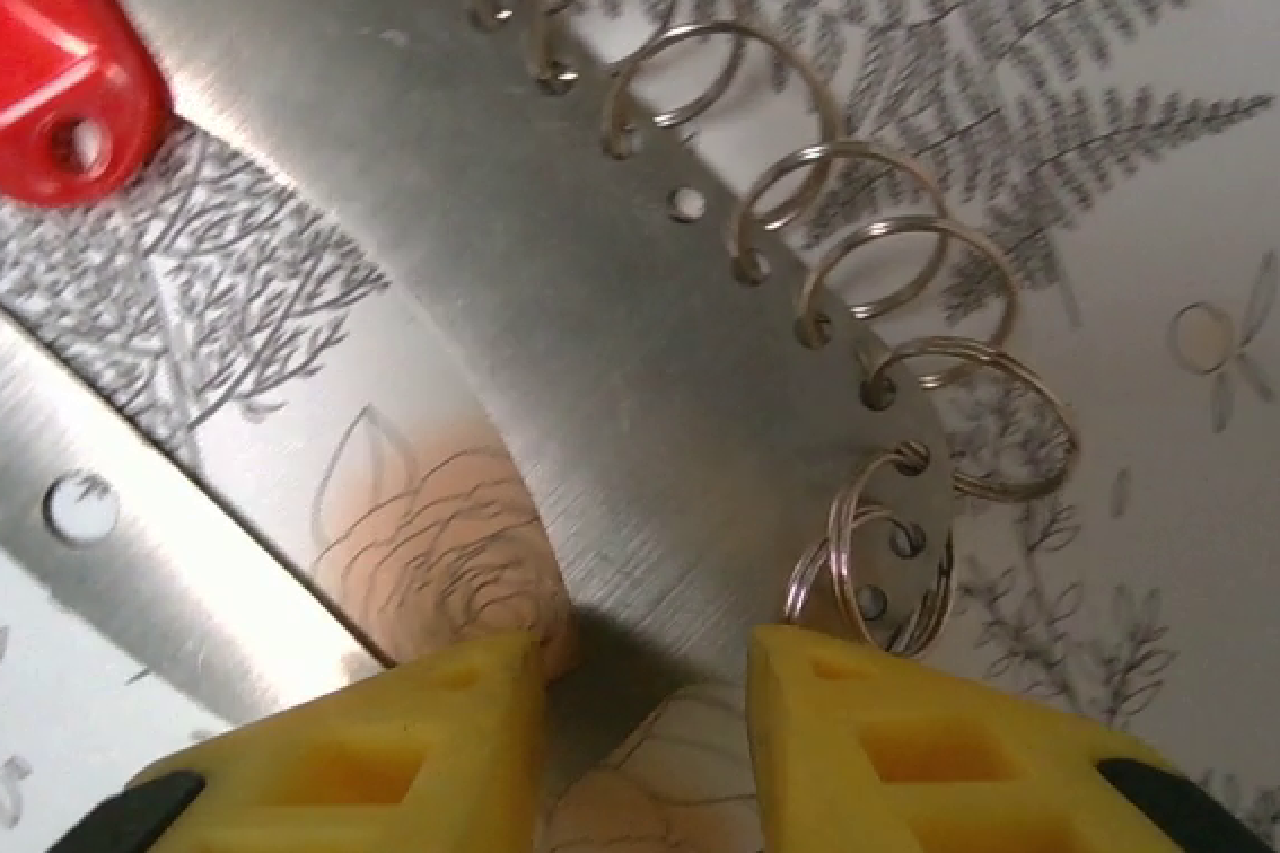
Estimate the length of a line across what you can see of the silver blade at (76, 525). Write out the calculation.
Physical span ≈ 1.9 cm
Opposite edges: (33, 574), (151, 443)
Span in pixels = √((151 − 33)² + (574 − 443)²) = 176 px
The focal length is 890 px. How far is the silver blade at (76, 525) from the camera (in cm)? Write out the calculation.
Distance = focal length × physical span / span in pixels = 890 × 1.9 / 176 = 9.6 cm
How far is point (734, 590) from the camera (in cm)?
10.2
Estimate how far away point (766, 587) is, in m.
0.103
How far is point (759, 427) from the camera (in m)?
0.103
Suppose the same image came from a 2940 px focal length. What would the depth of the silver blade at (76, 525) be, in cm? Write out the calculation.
Distance = focal length × physical span / span in pixels = 2940 × 1.9 / 176 = 31.7 cm
